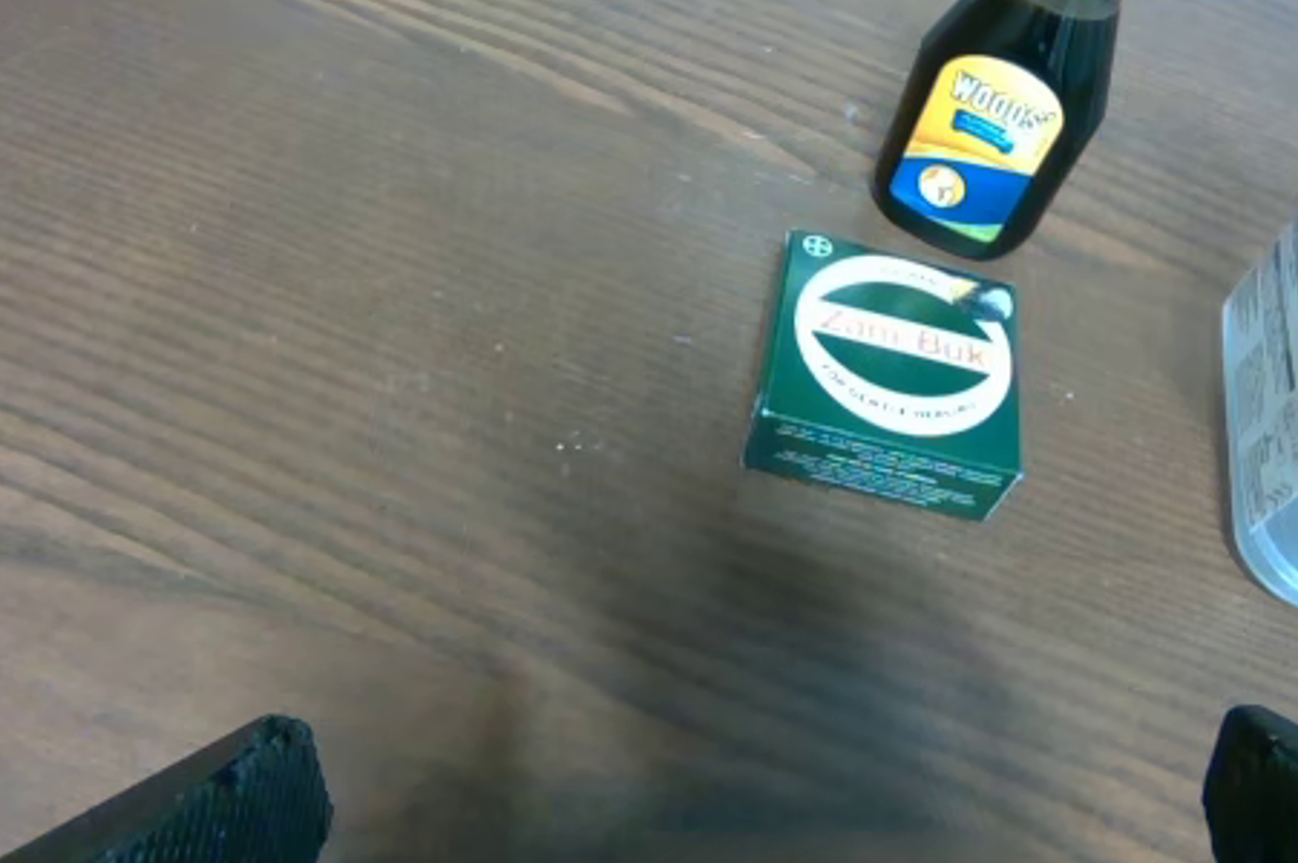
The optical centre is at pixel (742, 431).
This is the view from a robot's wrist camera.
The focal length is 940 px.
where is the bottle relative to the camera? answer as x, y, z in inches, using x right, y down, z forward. 2.7, -3.4, 9.8
